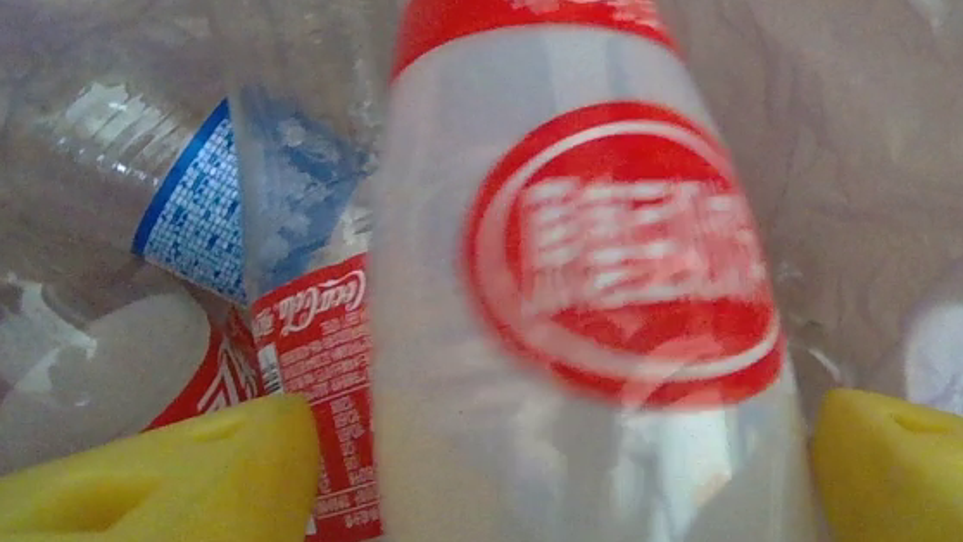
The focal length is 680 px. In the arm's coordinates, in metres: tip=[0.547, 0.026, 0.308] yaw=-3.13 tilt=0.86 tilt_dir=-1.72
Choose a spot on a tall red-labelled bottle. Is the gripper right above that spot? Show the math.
Tall red-labelled bottle: pixel (585, 263)
Where the gripper would land: (564, 427)
Offset right in the picture ≈ -0.003 m
Offset up in the picture ≈ 0.015 m
Picture right, in the arm's axes = (cos(yaw), sin(yaw)) = (cos(-3.13), sin(-3.13)) = (-1.000, -0.012)
Picture up, in the arm's axes = (-sin(yaw), cos(yaw)) = (0.012, -1.000)
Move = offset right · picture right + offset up · picture up = -0.003 · (-1.000, -0.012) + 0.015 · (0.012, -1.000) = (0.003, -0.015) m
Target = tip + move = (0.547, 0.026) + (0.003, -0.015) = (0.550, 0.011) m
Distance to move = √(0.003² + (-0.015)²) = 0.015 m
Lined up (within 0.02 m)? 0.015 < 0.02, so yes
